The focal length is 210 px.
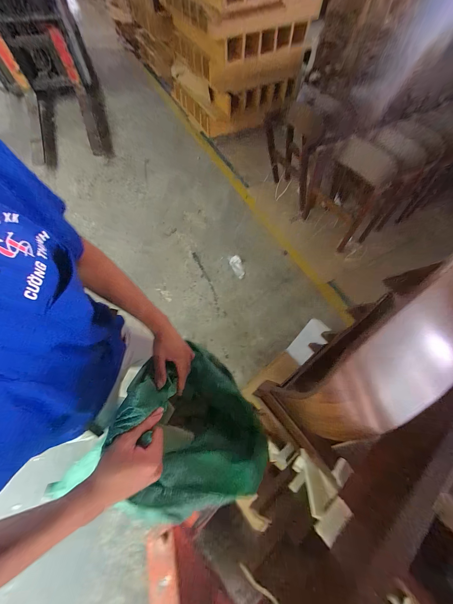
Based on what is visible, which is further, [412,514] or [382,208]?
[382,208]

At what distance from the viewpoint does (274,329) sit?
1.56 meters

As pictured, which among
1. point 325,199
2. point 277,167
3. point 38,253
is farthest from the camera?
point 277,167

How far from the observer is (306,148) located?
5.817 feet

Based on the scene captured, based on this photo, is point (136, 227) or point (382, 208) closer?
point (382, 208)

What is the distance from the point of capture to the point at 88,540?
1.04 meters

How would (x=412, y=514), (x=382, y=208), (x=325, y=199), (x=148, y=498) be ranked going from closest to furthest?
(x=412, y=514)
(x=148, y=498)
(x=382, y=208)
(x=325, y=199)

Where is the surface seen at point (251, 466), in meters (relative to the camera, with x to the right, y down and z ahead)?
(0.063, 0.417, 0.529)

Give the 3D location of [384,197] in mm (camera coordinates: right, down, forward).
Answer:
(1167, -773, 1545)

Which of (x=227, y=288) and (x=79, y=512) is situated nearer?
(x=79, y=512)

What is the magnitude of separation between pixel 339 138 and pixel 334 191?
36.8 centimetres

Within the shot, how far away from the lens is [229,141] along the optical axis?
7.650ft

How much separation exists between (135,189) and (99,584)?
2856 mm

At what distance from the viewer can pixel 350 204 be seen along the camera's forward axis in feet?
5.73

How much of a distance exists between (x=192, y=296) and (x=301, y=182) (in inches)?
59.34

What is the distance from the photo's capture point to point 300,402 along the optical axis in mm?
335

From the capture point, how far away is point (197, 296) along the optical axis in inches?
66.49

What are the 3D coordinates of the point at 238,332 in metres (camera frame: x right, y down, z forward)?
(0.092, 0.230, 1.562)

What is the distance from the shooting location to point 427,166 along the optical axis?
1460 mm

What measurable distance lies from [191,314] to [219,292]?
293 millimetres

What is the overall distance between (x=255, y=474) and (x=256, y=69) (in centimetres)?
216.9

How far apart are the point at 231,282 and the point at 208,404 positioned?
1.21 meters

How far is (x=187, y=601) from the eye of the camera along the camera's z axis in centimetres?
79.9
